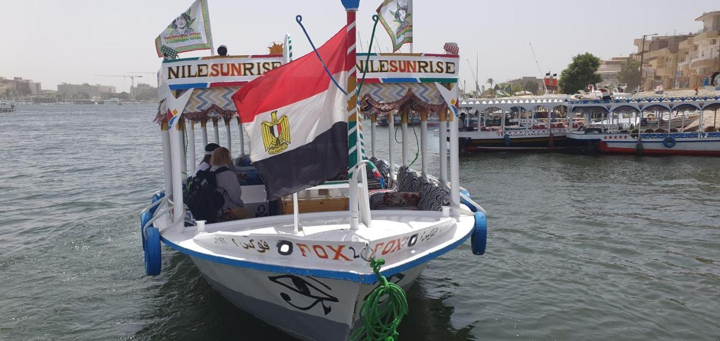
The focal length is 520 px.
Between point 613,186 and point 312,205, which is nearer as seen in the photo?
point 312,205

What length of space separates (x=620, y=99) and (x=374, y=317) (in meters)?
32.8

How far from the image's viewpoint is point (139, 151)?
37.7 metres

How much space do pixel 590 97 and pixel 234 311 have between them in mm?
37848

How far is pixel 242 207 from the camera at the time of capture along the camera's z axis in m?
8.12

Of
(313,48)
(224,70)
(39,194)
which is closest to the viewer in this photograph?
(313,48)

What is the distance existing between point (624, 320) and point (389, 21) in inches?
236

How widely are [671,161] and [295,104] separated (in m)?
28.2

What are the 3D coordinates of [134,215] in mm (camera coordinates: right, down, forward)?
(-6886, 1384, 15945)

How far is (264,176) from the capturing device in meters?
5.65

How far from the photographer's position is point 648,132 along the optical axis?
104ft

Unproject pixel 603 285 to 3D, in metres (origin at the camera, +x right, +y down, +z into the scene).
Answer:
(4.53, 2.13, 9.72)

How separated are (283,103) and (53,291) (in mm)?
6866

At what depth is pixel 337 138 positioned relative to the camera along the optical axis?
5.88 metres

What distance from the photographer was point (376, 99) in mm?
6961

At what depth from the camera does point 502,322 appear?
816cm

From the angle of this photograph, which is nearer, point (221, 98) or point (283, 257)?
point (283, 257)

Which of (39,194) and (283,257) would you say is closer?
(283,257)

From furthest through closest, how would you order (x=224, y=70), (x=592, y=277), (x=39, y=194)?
(x=39, y=194), (x=592, y=277), (x=224, y=70)

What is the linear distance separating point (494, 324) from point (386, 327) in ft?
10.6

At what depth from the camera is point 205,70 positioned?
667 cm

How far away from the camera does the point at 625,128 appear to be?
39219 mm

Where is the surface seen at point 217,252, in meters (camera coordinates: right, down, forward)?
(-1.72, 0.99, 6.29)
